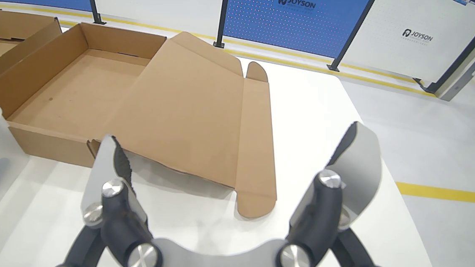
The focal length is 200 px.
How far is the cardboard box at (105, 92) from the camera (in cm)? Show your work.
Real size ≈ 48.4 cm
Edge pixels: (13, 65), (272, 141)
Apparent size = √((272 - 13)² + (141 - 65)²) = 270 px
Distance from the camera = focal length × real size / apparent size = 200 × 48.4 / 270 = 35.9 cm
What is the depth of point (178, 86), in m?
0.373
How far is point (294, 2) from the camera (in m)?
2.084
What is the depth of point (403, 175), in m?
1.471
